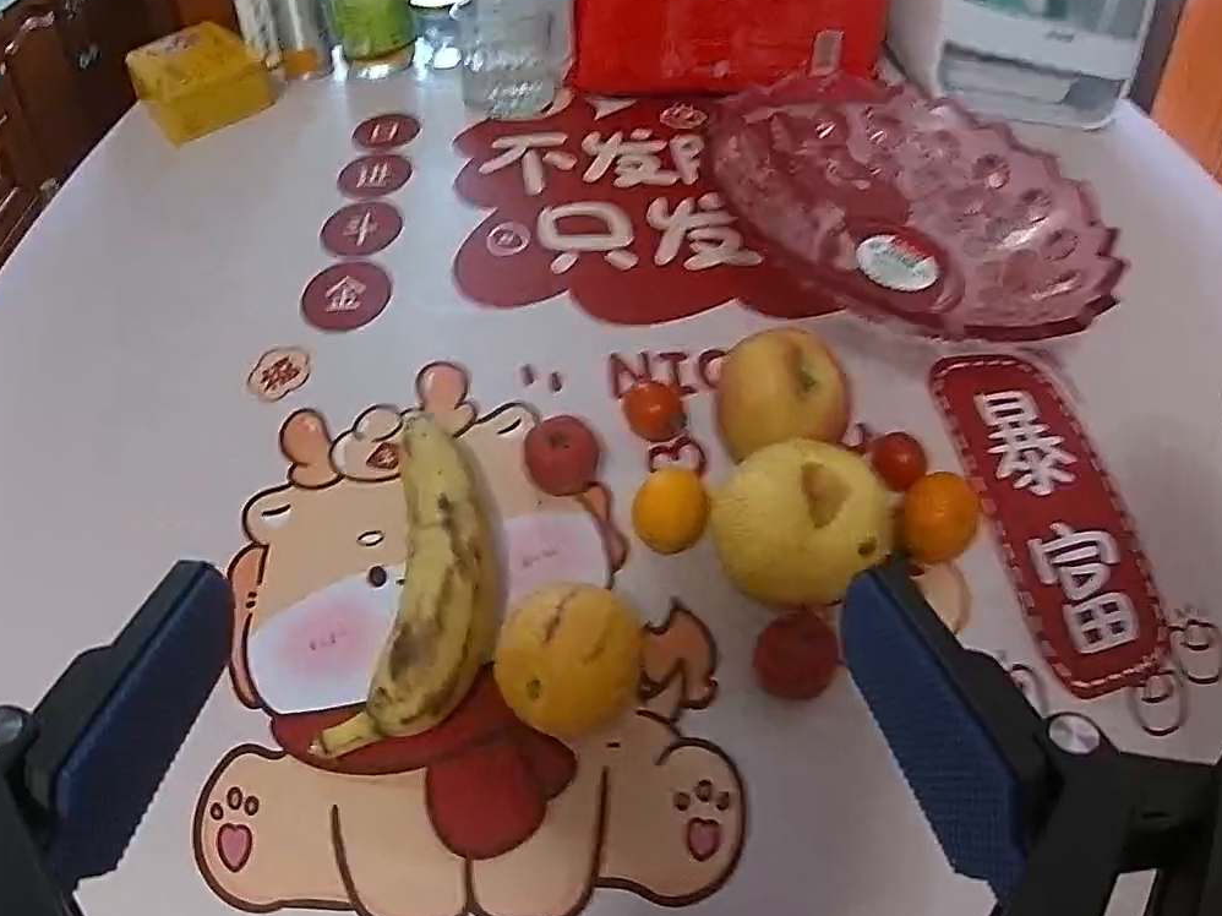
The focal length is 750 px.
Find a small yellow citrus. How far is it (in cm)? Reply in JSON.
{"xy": [671, 506], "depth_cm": 30.1}
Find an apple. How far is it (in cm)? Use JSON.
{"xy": [780, 385], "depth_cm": 30.4}
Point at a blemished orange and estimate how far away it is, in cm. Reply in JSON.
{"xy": [937, 512], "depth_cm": 28.3}
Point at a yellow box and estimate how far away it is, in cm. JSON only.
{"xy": [202, 81], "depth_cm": 58.5}
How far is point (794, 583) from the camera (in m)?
0.258
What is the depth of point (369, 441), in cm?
36.3
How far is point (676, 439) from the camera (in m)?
0.357
